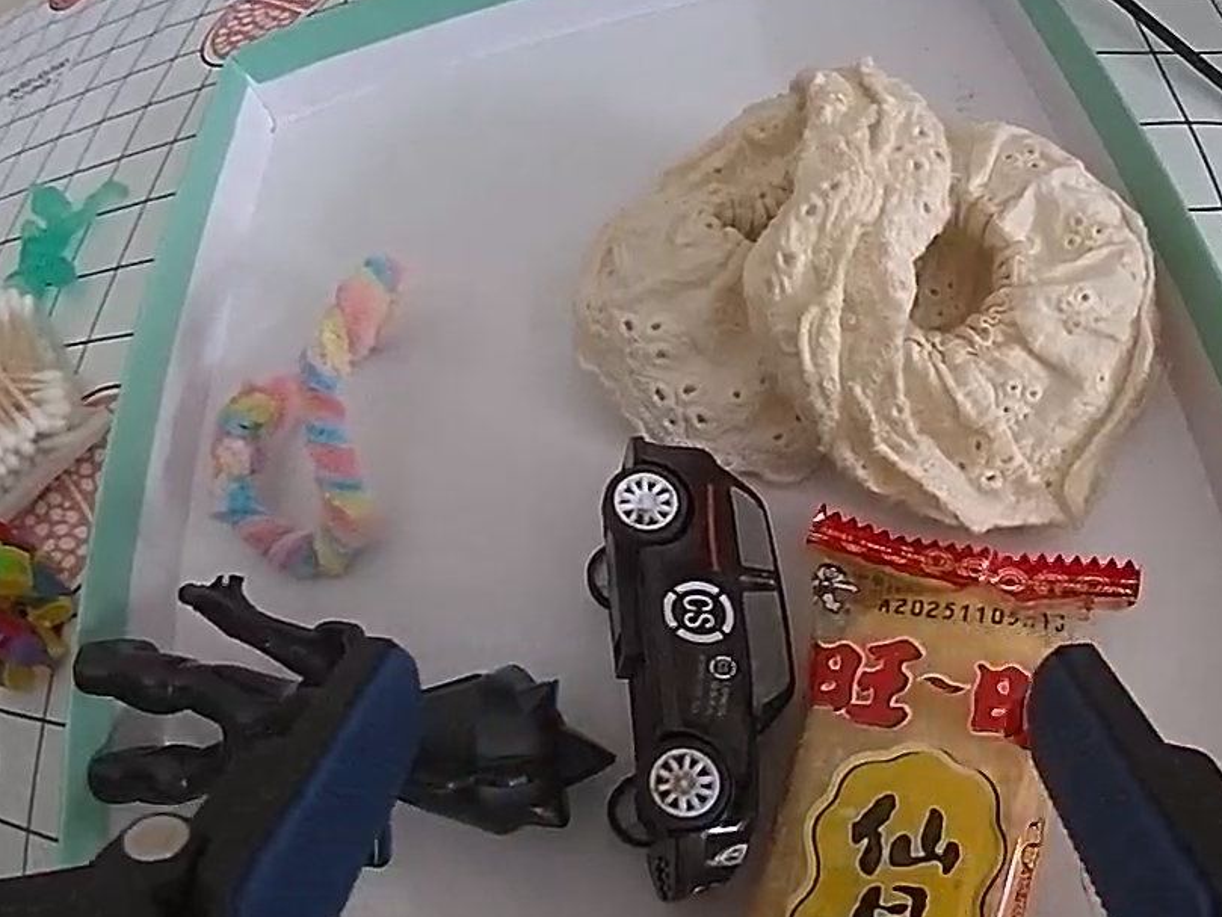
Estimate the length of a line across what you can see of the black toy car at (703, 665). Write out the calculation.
Real size ≈ 2.8 cm
Edges: (616, 672), (794, 658)
Apparent size = √((794 - 616)² + (672 - 658)²) = 179 px
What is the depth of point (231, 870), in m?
0.064
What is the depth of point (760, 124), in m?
0.194
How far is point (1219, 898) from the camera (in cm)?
6.1
